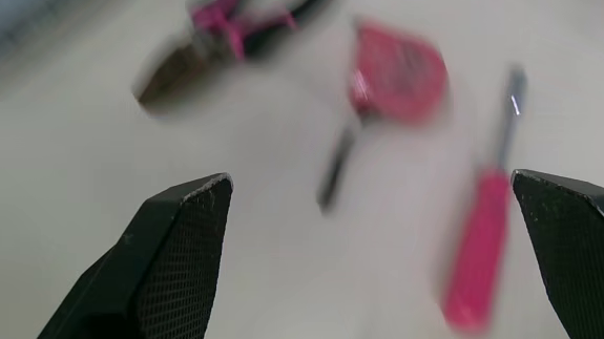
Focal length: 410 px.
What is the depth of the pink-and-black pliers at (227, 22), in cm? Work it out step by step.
True span ≈ 4.1 cm
Endpoints: (208, 3), (259, 54)
Span in the image = √((259 − 208)² + (54 − 3)²) = 72 px
Distance from the camera = focal length × true span ÷ span in the image = 410 × 4.1 ÷ 72 = 23.3 cm
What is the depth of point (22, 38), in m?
0.203
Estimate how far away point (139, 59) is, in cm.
21.9
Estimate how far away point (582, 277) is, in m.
0.073
